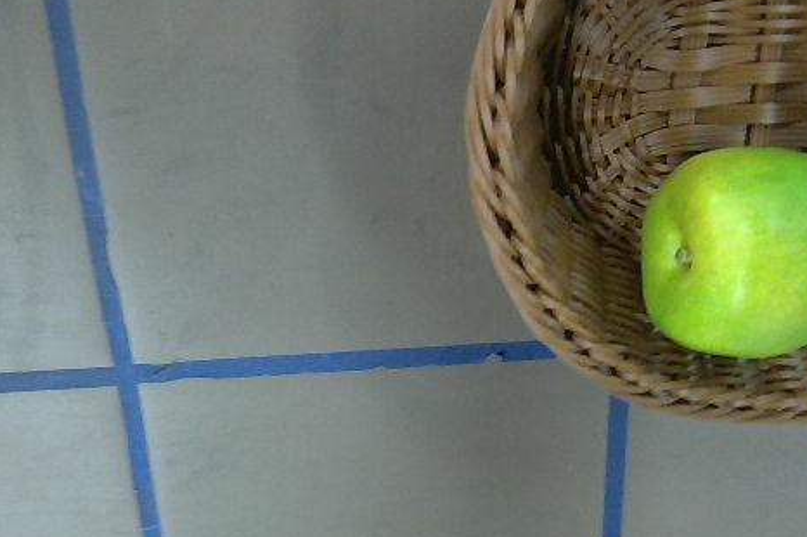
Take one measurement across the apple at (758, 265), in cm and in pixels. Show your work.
Physical size ≈ 7.8 cm
Opposite edges: (758, 148), (758, 357)
Size in pixels = 357 - 148 = 209 px
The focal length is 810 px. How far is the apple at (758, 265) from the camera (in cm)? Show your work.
Distance from the camera = focal length × physical size / size in pixels = 810 × 7.8 / 209 = 30.2 cm
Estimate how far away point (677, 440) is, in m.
0.396
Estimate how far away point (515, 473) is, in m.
0.401
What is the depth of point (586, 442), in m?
0.396
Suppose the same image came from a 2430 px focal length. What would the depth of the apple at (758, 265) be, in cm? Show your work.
Distance from the camera = focal length × physical size / size in pixels = 2430 × 7.8 / 209 = 90.7 cm
